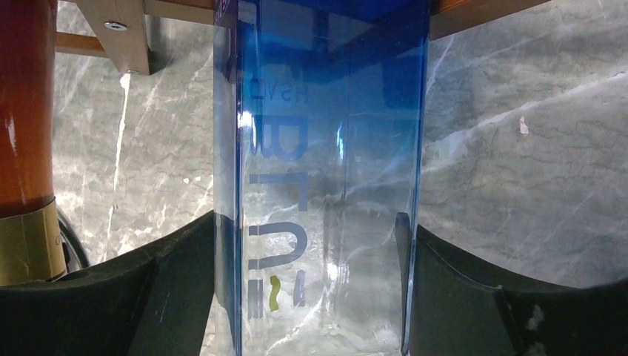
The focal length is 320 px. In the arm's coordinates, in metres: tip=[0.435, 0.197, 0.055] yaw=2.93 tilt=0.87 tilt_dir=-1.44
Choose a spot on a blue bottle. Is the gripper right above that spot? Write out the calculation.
Blue bottle: at (319, 59)
Spot straight below the gripper: (307, 216)
Gap right in the picture ≈ 0.026 m
Gap up in the picture ≈ 0.057 m
Picture right, in the arm's axes = (cos(yaw), sin(yaw)) = (cos(2.93), sin(2.93)) = (-0.978, 0.210)
Picture up, in the arm's axes = (-sin(yaw), cos(yaw)) = (-0.210, -0.978)
Move = gap right × picture right + gap up × picture up = 0.026 × (-0.978, 0.210) + 0.057 × (-0.210, -0.978) = (-0.037, -0.050) m
Target = tip + move = (0.435, 0.197) + (-0.037, -0.050) = (0.398, 0.147) m
Length of the move = √((-0.037)² + (-0.050)²) = 0.062 m
Lined up (within 0.02 m)? 0.062 ≥ 0.02, so no
